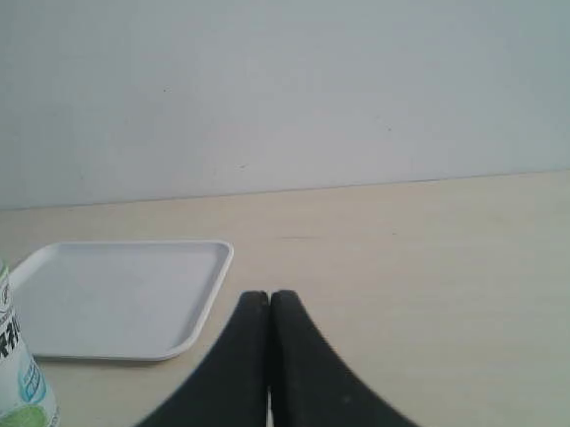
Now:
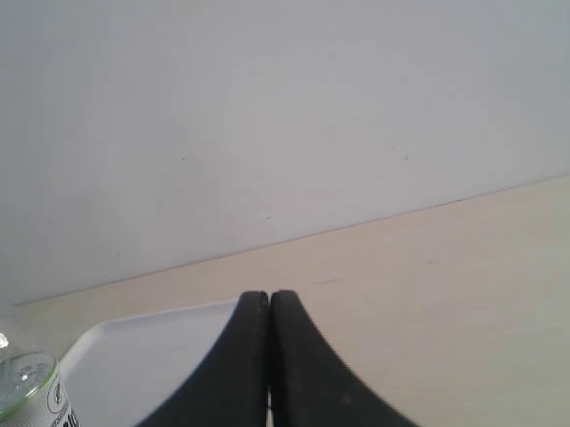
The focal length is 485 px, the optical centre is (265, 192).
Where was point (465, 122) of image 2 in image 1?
[460, 105]
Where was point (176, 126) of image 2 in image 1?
[166, 53]
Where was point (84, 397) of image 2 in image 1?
[30, 312]
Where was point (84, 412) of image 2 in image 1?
[28, 327]
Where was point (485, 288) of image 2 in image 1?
[448, 268]
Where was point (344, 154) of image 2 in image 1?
[334, 115]
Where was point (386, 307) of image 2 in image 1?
[349, 271]
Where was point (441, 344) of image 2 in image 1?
[397, 314]
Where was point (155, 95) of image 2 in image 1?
[150, 15]
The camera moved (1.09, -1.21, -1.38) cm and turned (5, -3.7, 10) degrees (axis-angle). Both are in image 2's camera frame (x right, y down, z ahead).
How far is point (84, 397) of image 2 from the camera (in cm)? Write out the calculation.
In image 1: (30, 312)
Lens distortion: small
Corrected for the turn = (30, 312) rotated by (-5, 3.7, -10) degrees = (89, 391)
Parallax in y = 391 - 397 = -6 px, too small to triangulate
Estimated depth ≈ 51.4 cm
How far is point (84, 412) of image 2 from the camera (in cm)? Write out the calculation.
In image 1: (28, 327)
Lens distortion: small
Corrected for the turn = (28, 327) rotated by (-5, 3.7, -10) degrees = (89, 406)
Parallax in y = 406 - 412 = -6 px, too small to triangulate
Estimated depth ≈ 49.1 cm
